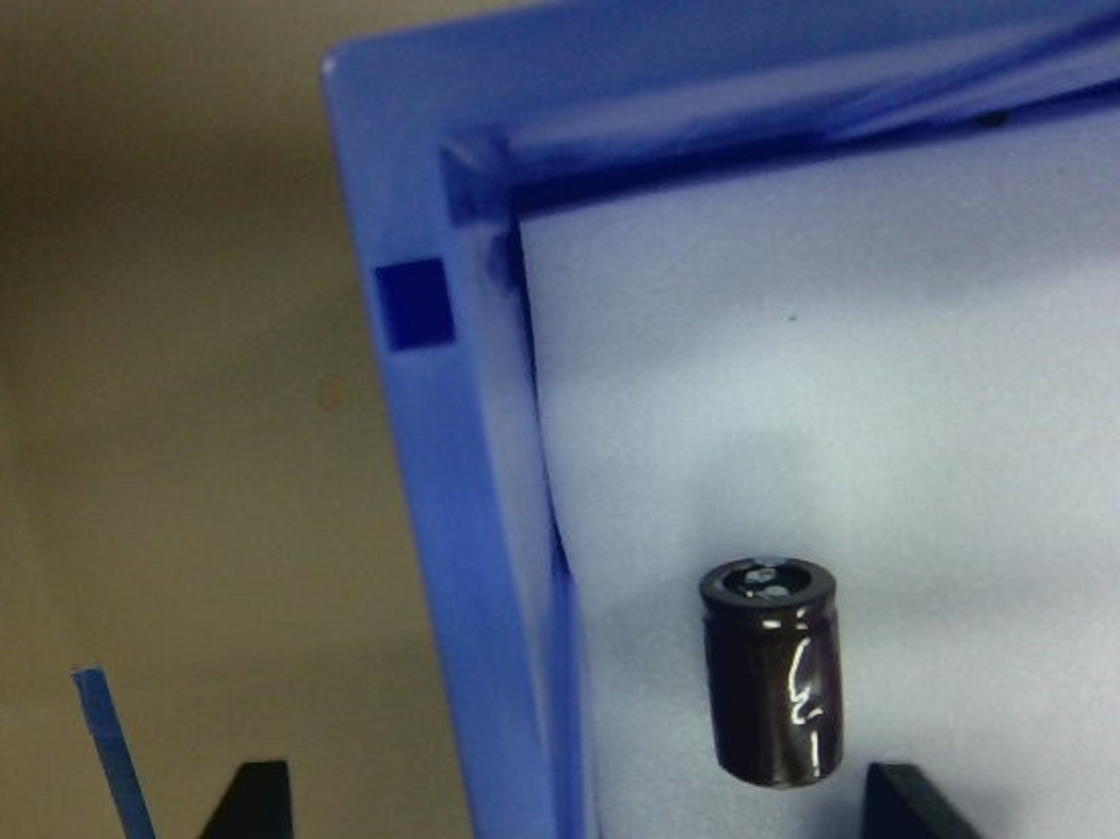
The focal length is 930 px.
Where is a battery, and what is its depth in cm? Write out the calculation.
Position in the image: (771, 670)
Opposite edges: (766, 560), (781, 787)
Size in pixels = √((781 - 766)² + (787 - 560)²) = 227 px
Actual size ≈ 5.0 cm
Depth = focal length × actual size / size in pixels = 930 × 5.0 / 227 = 20.5 cm
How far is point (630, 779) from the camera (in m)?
0.24
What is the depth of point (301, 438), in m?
0.25
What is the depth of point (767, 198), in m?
0.20
